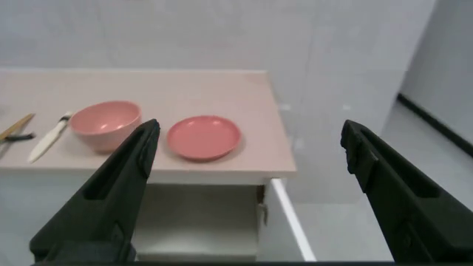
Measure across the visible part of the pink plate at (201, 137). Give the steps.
True size ≈ 16.7 cm
Edge pixels: (167, 137), (240, 137)
Apparent size = 240 - 167 = 73 px
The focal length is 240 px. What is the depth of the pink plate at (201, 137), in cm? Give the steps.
Depth = focal length · true size / apparent size = 240 · 16.7 / 73 = 54.9 cm
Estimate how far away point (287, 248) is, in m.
0.426
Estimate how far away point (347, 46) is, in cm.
91.3
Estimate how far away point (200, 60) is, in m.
0.965
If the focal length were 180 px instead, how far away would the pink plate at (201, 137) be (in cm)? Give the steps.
Depth = focal length · true size / apparent size = 180 · 16.7 / 73 = 41.2 cm
